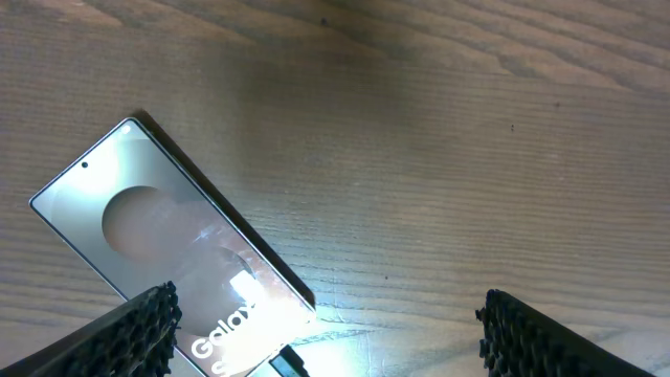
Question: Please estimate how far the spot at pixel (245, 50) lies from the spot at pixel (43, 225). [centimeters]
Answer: about 15.8 cm

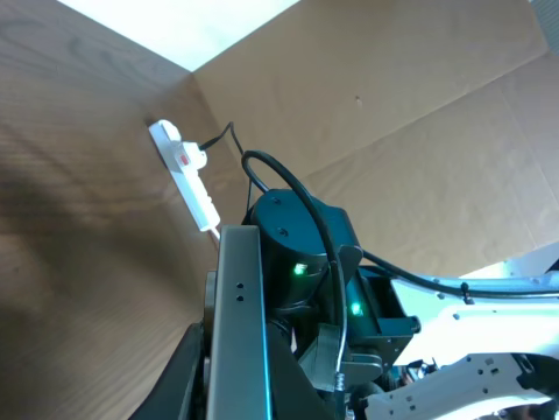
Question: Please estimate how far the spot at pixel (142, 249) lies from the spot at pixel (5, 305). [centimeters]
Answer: about 20.9 cm

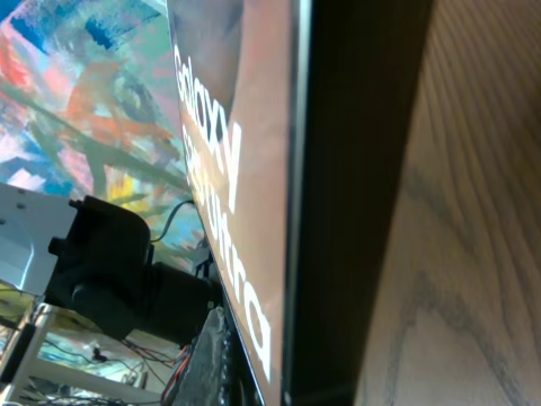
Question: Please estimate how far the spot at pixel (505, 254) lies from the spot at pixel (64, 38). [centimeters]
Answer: about 86.1 cm

